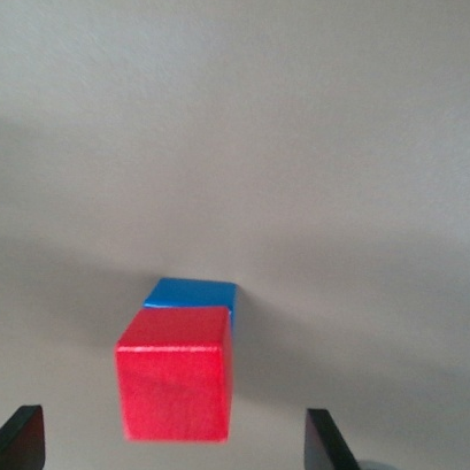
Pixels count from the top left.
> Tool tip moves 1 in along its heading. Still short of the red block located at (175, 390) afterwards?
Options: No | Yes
Yes
